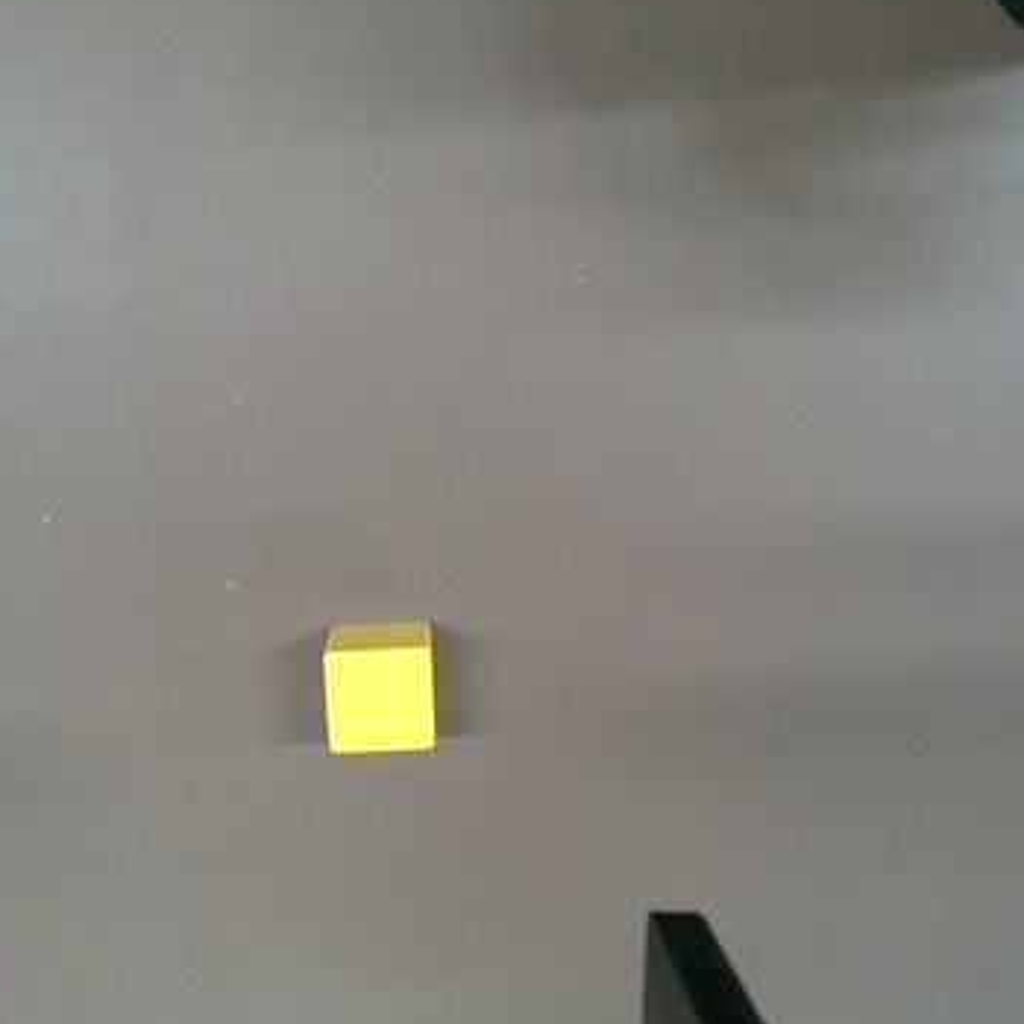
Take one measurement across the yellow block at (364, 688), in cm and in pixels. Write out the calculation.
Real size: about 4.8 cm
Endpoints: (327, 690), (433, 685)
Apparent size = sqrt((433 - 327)^2 + (690 - 685)^2) = 106 px
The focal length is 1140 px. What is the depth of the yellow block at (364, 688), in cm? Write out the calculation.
Depth = focal length * real size / apparent size = 1140 * 4.8 / 106 = 51.6 cm
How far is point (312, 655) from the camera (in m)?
0.569
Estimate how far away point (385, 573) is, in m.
0.560
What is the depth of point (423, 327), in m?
0.537
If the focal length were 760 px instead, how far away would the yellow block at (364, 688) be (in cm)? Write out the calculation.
Depth = focal length * real size / apparent size = 760 * 4.8 / 106 = 34.4 cm
